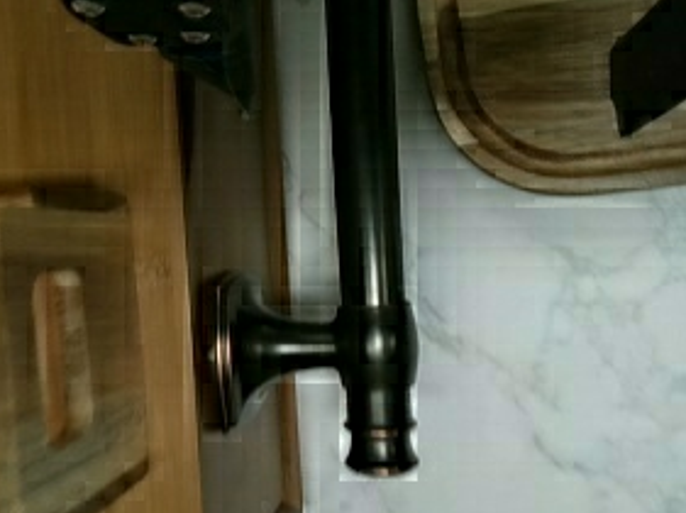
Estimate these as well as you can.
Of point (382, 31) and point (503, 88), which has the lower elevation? point (503, 88)
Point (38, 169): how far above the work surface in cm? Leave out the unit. 12.6
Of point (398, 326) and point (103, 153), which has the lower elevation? point (398, 326)
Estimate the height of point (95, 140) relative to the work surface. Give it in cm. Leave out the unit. 12.6
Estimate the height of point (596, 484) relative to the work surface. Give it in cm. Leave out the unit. 0.0
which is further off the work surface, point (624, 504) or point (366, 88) point (366, 88)
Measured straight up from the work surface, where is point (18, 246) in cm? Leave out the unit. 18.1
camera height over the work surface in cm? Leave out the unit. 32.6
